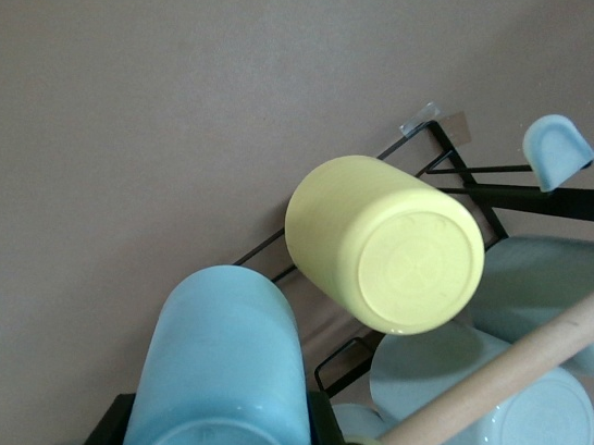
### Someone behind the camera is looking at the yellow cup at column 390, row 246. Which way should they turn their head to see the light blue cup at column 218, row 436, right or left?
left

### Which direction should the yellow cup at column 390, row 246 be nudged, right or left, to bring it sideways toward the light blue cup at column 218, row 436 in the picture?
left

